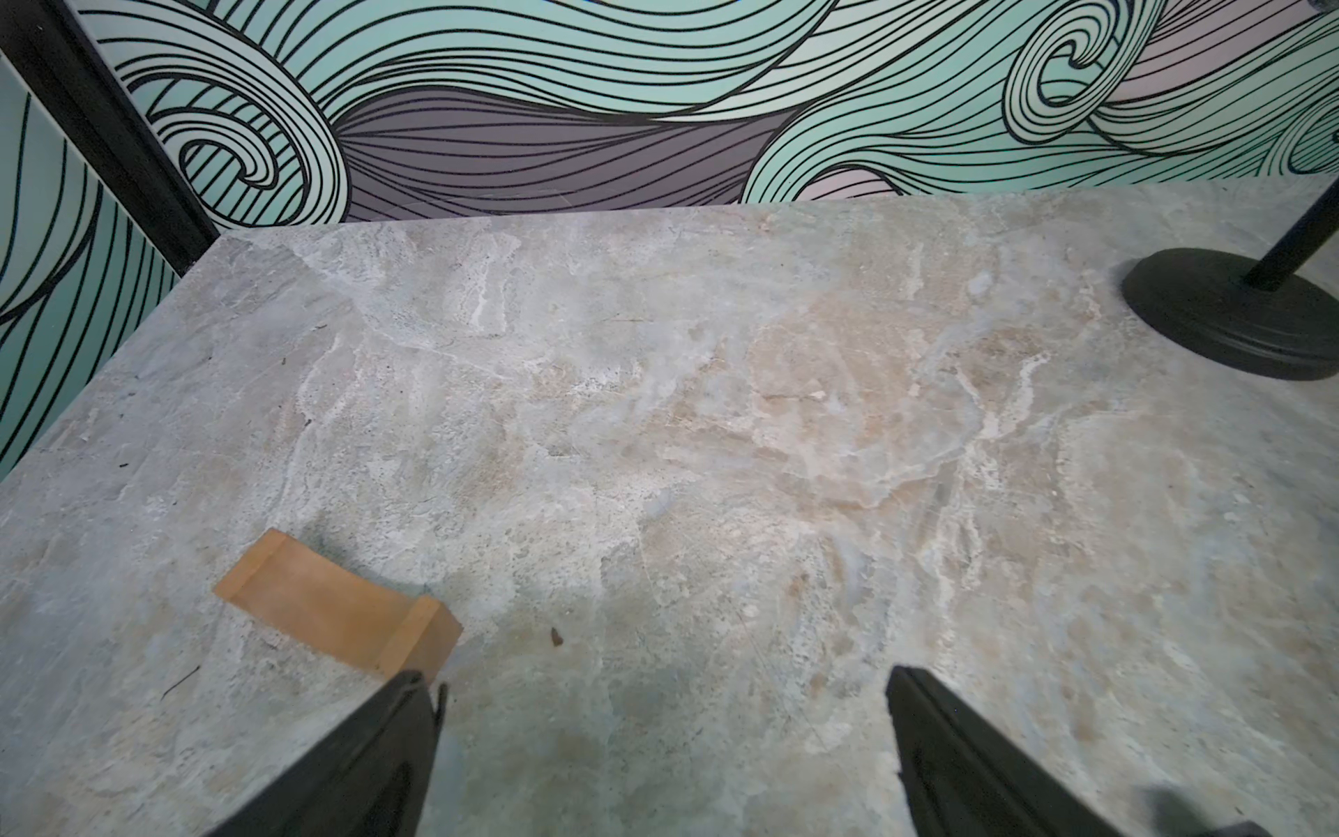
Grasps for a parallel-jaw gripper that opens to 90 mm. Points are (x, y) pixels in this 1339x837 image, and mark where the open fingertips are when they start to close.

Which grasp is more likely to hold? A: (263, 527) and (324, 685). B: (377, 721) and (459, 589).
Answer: B

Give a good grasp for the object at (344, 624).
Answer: [[213, 700], [395, 524]]

